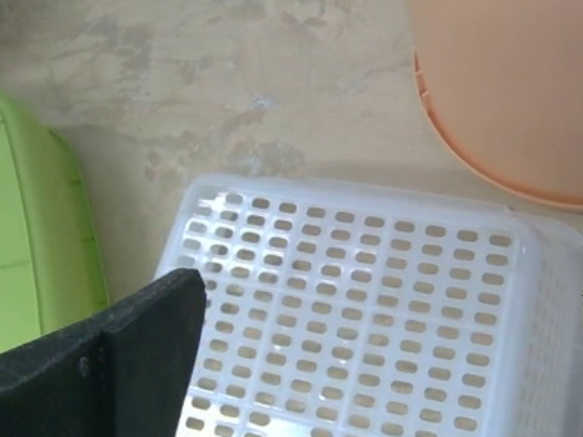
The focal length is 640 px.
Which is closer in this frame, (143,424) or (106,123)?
(143,424)

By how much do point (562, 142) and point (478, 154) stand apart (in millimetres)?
72

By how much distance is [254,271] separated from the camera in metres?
0.332

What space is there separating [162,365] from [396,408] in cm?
18.2

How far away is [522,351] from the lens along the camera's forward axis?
10.81 inches

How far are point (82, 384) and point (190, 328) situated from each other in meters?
0.048

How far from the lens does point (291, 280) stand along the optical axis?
0.324m

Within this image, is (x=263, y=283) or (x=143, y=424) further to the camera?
(x=263, y=283)

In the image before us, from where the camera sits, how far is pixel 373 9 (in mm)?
491

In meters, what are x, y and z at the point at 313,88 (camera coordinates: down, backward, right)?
(-0.098, -0.484, 0.018)

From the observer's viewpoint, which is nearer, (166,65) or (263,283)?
(263,283)

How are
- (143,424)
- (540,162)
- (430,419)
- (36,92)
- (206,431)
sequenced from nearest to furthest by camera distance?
1. (143,424)
2. (430,419)
3. (206,431)
4. (540,162)
5. (36,92)

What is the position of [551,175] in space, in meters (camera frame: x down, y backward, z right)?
(-0.025, -0.354, 0.151)

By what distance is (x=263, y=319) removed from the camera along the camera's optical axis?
1.058 feet

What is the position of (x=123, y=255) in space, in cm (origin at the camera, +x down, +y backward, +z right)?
(2.7, -48.9, -11.8)

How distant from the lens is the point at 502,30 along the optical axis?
0.260m

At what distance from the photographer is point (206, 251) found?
1.134 feet

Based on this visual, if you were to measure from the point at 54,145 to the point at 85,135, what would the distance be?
7.7cm

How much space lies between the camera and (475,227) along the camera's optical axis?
300 mm

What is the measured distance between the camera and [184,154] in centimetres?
50.2

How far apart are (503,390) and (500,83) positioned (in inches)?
5.67

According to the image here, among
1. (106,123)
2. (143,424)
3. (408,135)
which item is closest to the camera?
(143,424)

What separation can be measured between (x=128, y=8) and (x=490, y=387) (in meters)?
0.457
